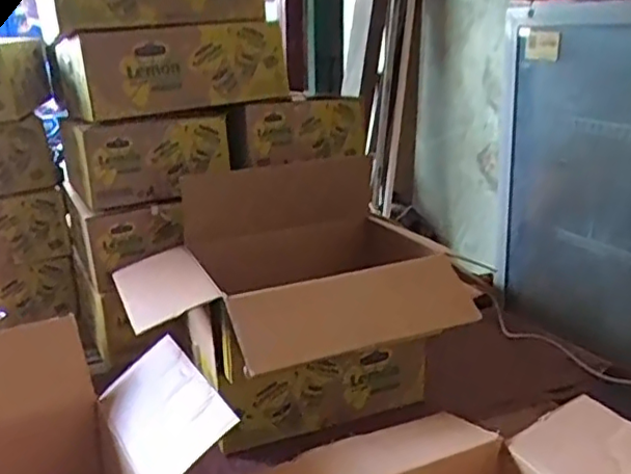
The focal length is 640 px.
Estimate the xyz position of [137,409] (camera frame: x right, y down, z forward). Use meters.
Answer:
(-0.213, 0.206, 0.768)

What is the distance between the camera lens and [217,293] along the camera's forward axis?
830 millimetres

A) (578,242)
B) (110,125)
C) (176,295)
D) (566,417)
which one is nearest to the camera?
(566,417)

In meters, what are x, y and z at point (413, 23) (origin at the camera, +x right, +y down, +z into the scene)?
(0.329, -0.716, 2.153)

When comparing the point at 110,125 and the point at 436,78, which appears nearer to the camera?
the point at 110,125

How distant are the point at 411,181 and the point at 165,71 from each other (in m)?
1.466

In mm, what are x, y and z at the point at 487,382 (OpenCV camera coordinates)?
(295, 249, 1103)

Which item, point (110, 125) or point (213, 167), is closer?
point (110, 125)

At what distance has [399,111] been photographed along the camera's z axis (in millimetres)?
2213

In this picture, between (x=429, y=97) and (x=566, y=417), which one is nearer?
(x=566, y=417)

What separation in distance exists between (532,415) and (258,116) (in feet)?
2.158

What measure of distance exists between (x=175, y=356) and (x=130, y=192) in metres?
0.352

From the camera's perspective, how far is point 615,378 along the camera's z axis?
3.626 feet

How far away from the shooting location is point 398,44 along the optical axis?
2.176 meters

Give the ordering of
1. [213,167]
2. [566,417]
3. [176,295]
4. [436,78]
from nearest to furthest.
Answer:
[566,417] → [176,295] → [213,167] → [436,78]

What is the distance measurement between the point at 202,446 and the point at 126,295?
1.005ft

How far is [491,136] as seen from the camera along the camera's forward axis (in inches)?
78.71

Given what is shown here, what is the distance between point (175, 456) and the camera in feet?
2.236

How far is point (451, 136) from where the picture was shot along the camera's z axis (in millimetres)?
2175

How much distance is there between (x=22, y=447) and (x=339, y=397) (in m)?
0.439

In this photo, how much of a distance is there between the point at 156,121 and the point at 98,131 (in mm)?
90

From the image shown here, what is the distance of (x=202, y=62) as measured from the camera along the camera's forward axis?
3.439ft

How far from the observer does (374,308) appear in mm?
923
